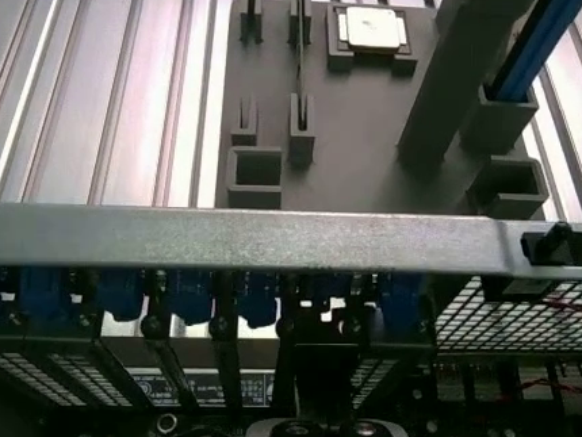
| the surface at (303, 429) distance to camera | 11.4 centimetres |
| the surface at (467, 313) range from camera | 19.5 centimetres |
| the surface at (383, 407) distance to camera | 25.4 centimetres |
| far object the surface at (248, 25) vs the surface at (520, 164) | the surface at (248, 25) |
